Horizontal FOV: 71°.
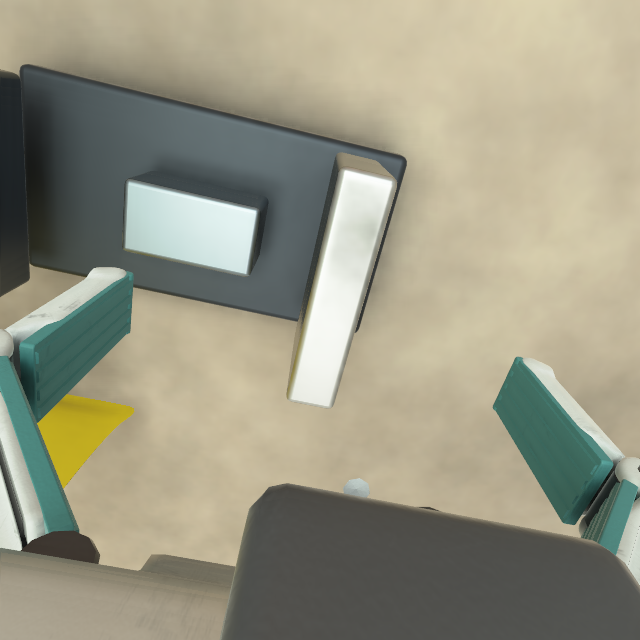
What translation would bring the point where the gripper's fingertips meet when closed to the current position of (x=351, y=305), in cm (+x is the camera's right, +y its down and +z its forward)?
(1.6, -1.6, 7.2)

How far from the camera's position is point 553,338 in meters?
0.429

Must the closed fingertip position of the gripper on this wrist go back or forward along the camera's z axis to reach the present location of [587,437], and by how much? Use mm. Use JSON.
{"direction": "back", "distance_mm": 43}

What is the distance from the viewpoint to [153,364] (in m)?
0.448

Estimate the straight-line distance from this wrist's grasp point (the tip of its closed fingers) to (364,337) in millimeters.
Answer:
263

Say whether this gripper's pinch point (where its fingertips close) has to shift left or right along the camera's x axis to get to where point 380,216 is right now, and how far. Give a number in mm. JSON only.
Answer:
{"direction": "right", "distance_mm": 29}

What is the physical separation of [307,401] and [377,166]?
0.142 m

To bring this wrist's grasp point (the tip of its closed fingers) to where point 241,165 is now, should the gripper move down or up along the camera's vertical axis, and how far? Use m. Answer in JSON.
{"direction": "up", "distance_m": 0.122}

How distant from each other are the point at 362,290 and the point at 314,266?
0.033 meters

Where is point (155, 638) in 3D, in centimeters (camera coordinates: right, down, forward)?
(-1.5, 3.0, 4.2)

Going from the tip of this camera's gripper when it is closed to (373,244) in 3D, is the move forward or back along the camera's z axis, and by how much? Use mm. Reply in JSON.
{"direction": "forward", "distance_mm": 58}

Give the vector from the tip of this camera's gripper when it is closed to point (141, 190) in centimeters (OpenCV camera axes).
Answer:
(-11.7, -9.2, 11.9)

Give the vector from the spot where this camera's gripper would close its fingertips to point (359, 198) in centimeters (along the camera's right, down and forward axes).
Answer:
(1.8, -6.8, 4.9)

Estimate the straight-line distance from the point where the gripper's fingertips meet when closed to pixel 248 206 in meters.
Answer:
0.158

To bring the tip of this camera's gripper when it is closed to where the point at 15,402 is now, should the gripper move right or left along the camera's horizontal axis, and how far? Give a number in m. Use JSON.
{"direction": "left", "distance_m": 0.063}

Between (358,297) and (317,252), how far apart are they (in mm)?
37

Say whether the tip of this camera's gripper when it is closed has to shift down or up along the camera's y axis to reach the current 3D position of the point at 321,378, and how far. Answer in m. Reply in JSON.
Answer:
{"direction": "down", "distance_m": 0.026}

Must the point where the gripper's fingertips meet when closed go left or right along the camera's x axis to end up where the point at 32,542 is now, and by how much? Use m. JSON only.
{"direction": "left", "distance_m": 0.035}

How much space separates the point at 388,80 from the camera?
1.119 feet

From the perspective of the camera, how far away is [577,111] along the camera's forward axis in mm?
348
